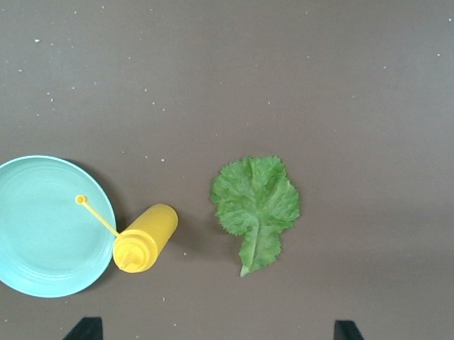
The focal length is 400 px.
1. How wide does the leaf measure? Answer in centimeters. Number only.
10.9
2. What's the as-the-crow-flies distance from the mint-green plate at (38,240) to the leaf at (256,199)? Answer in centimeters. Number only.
31.2
